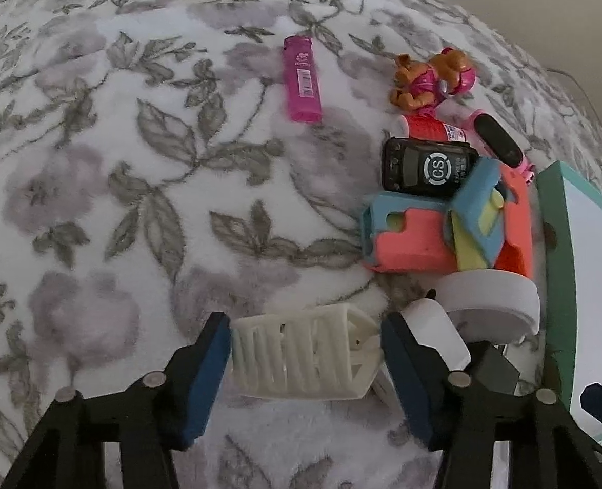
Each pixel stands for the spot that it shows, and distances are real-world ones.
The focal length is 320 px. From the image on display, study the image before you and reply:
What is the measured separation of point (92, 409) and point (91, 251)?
9.1 centimetres

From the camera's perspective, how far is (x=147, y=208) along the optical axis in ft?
0.472

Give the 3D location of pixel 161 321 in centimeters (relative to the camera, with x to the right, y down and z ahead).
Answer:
(-6.3, 3.5, 13.0)

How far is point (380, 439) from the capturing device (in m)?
0.133

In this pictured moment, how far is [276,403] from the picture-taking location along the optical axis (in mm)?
130

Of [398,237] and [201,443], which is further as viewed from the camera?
[398,237]

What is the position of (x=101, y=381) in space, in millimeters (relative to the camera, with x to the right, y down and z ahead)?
(-92, 63, 114)

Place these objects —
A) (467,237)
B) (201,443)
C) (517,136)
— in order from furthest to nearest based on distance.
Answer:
(517,136), (467,237), (201,443)

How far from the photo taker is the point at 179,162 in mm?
155

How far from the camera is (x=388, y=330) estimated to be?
104 mm

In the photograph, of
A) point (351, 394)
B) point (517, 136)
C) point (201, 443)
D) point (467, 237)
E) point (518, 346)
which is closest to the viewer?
point (351, 394)

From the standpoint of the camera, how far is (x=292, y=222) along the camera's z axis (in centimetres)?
15.9

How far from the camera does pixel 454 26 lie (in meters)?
0.281

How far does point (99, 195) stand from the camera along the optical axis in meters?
0.140

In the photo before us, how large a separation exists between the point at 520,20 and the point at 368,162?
453 millimetres

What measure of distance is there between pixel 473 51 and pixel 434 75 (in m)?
0.158

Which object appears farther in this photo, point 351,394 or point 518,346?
point 518,346

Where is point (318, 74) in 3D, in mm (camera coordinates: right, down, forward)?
(12, -120, 199)

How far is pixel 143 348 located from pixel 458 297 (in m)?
0.145

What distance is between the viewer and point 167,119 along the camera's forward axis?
162 mm

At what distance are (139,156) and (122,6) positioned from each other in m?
0.188

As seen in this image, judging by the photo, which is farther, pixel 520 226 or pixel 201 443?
pixel 520 226

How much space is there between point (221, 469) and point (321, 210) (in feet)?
0.455
